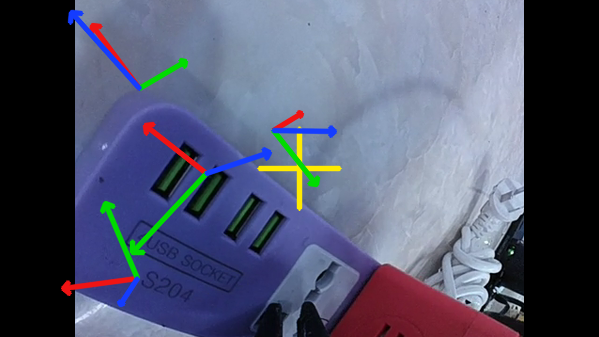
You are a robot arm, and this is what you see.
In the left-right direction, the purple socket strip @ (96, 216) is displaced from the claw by 3.9cm left.
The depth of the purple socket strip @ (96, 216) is 5.8cm.
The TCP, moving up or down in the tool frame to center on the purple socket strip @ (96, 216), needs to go 5.0cm up.
